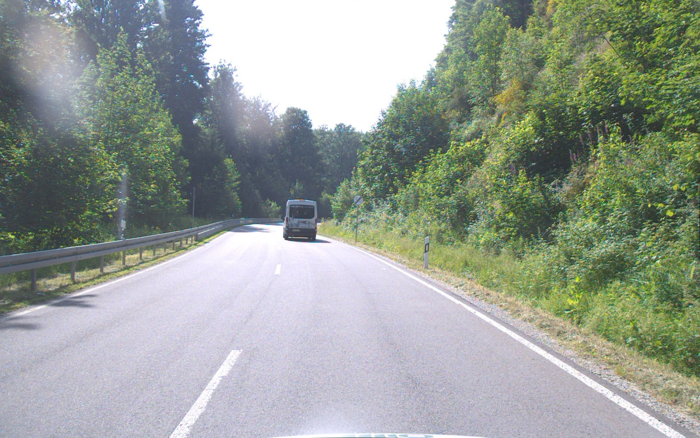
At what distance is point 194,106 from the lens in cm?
7930

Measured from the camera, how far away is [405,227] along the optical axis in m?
32.6

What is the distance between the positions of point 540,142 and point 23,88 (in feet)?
62.7

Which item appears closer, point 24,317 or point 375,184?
point 24,317

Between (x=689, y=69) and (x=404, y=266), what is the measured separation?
931cm

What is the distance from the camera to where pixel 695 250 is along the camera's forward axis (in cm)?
981

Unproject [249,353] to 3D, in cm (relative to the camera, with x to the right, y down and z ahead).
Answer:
(-121, 149, 670)

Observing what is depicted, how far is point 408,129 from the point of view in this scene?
5020 centimetres

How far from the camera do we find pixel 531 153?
22.5 meters

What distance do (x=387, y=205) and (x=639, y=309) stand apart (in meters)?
33.7

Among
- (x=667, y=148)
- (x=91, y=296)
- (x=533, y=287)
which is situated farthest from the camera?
(x=667, y=148)

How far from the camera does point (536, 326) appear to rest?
855cm

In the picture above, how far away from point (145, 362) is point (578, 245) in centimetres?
990

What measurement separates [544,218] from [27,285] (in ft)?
49.5

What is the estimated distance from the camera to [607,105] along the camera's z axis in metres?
20.2

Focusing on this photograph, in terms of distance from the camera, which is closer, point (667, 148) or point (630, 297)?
point (630, 297)

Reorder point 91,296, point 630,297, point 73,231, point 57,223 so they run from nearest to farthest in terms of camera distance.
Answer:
point 630,297
point 91,296
point 57,223
point 73,231

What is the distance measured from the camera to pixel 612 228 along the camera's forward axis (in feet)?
43.9

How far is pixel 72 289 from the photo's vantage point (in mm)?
11919

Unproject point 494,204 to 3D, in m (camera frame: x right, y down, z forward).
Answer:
(4.64, -0.33, 19.66)

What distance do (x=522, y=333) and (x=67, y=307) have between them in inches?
292

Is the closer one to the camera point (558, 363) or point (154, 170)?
point (558, 363)

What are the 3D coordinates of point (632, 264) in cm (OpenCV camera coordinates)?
(565, 95, 1203)
